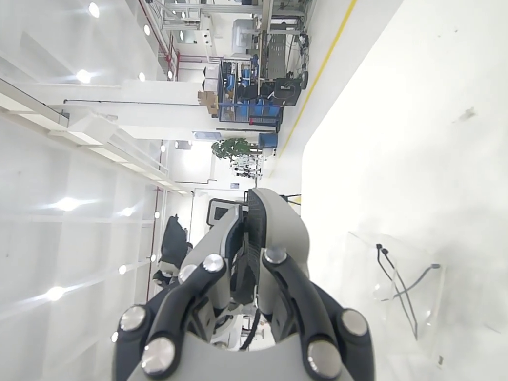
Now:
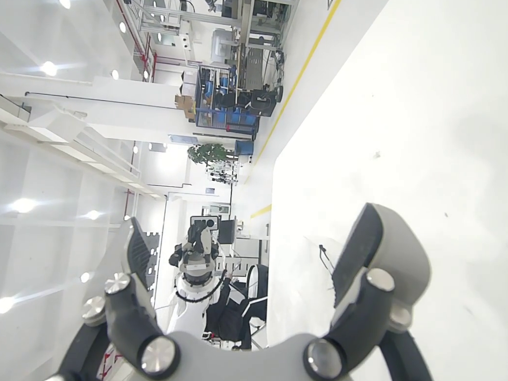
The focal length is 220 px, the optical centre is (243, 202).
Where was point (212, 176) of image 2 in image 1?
[236, 171]
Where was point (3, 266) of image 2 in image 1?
[53, 260]
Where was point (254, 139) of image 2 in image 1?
[278, 131]
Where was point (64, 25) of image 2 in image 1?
[94, 33]
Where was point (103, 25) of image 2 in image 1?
[129, 29]
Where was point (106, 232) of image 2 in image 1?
[139, 228]
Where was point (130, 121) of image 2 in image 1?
[156, 121]
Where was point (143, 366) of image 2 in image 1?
on the gripper
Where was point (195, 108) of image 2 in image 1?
[218, 103]
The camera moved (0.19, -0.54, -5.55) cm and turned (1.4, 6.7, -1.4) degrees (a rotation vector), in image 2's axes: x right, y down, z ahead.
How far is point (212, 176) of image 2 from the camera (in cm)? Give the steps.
Same point in image 1: (236, 171)
Lens distortion: small
Corrected for the turn = (236, 171) rotated by (-1.4, -6.7, 1.4) degrees = (211, 176)
Shift in x = 211 - 212 = -1 px, too small to triangulate
Depth by eye ≈ 672.9 cm
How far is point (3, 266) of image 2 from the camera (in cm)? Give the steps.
Same point in image 1: (53, 260)
Lens distortion: small
Corrected for the turn = (53, 260) rotated by (-1.4, -6.7, 1.4) degrees = (-1, 268)
Shift in x = -1 - 3 = -4 px, too small to triangulate
Depth by eye ≈ 421.2 cm
